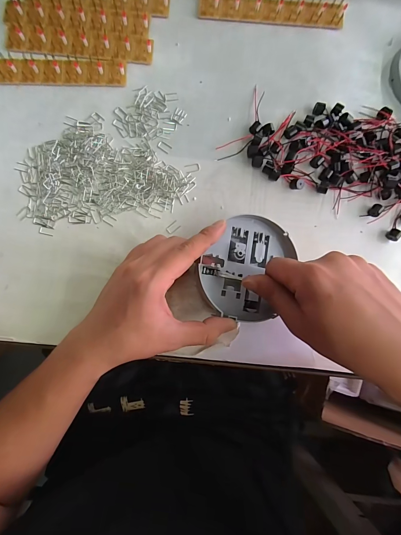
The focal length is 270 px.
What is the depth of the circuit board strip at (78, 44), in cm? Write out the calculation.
Opposite edges: (6, 37), (152, 50)
True size ~ 16.7 cm
Size in the image = sqrt((152 - 6)**2 + (50 - 37)**2) = 147 px
Depth = focal length * true size / size in the image = 270 * 16.7 / 147 = 30.7 cm
